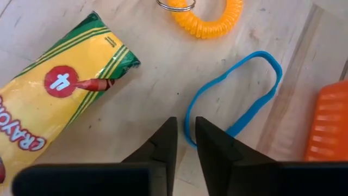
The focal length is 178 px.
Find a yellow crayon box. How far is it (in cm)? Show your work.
Pixel: (60, 103)
Edges: (20, 73), (68, 124)
Apparent size = √((68 − 20)² + (124 − 73)²) = 70 px
Actual size ≈ 3.0 cm
Distance from the camera = focal length × actual size / apparent size = 178 × 3.0 / 70 = 7.6 cm
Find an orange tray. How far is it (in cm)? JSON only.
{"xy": [329, 125], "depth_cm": 11.0}
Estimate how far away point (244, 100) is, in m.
0.120
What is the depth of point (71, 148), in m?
0.100
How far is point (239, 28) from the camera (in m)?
0.121
